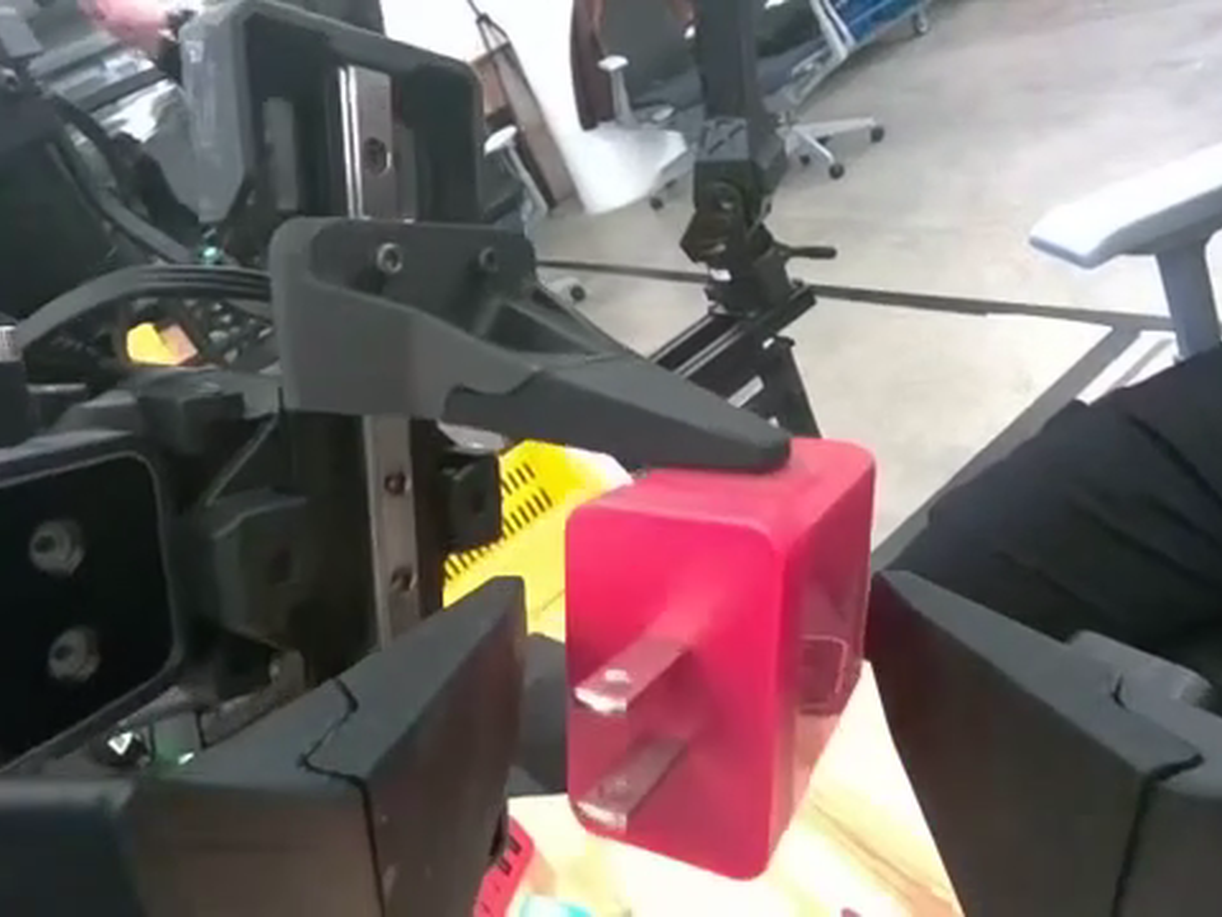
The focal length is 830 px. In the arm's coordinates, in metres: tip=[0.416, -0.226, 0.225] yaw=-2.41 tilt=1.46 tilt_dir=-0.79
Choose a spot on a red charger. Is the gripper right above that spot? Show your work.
Red charger: at (714, 559)
Spot straight below the gripper: (708, 610)
Gap right in the picture ≈ 0.005 m
Gap up in the picture ≈ -0.011 m (measured parallel to the ground, though from here the point appears above the landing spot)
Picture right, in the arm's axes = (cos(yaw), sin(yaw)) = (cos(-2.41), sin(-2.41)) = (-0.744, -0.668)
Picture up, in the arm's axes = (-sin(yaw), cos(yaw)) = (0.668, -0.744)
Move = gap right × picture right + gap up × picture up = 0.005 × (-0.744, -0.668) + (-0.011) × (0.668, -0.744) = (-0.011, 0.005) m
Target = tip + move = (0.416, -0.226) + (-0.011, 0.005) = (0.405, -0.221) m
Length of the move = √((-0.011)² + 0.005²) = 0.012 m
Lined up (within 0.02 m)? 0.012 < 0.02, so yes
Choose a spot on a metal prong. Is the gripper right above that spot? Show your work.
Metal prong: at (612, 801)
Spot straight below the gripper: (708, 610)
Gap right in the picture ≈ -0.015 m
Gap up in the picture ≈ -0.024 m
Picture right, in the arm's axes = (cos(yaw), sin(yaw)) = (cos(-2.41), sin(-2.41)) = (-0.744, -0.668)
Picture up, in the arm's axes = (-sin(yaw), cos(yaw)) = (0.668, -0.744)
Move = gap right × picture right + gap up × picture up = -0.015 × (-0.744, -0.668) + (-0.024) × (0.668, -0.744) = (-0.005, 0.028) m
Target = tip + move = (0.416, -0.226) + (-0.005, 0.028) = (0.411, -0.198) m
Length of the move = √((-0.005)² + 0.028²) = 0.028 m
Lined up (within 0.02 m)? 0.028 ≥ 0.02, so no
